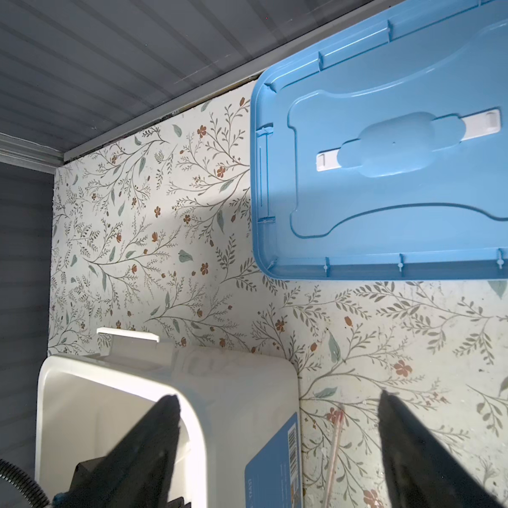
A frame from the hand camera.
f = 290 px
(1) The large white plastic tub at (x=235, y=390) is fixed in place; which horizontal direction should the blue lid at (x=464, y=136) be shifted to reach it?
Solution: left
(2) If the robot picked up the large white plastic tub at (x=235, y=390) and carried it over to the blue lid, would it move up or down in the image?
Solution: up
